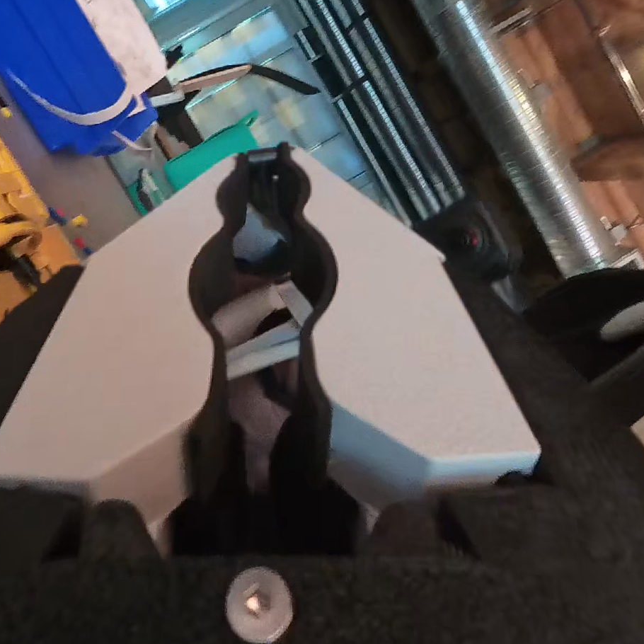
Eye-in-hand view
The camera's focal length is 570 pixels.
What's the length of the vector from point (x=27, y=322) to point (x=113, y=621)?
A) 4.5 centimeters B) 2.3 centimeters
A
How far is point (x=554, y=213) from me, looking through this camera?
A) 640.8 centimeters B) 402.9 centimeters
B
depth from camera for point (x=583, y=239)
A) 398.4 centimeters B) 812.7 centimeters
A
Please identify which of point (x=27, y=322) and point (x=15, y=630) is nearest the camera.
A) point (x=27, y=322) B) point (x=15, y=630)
B
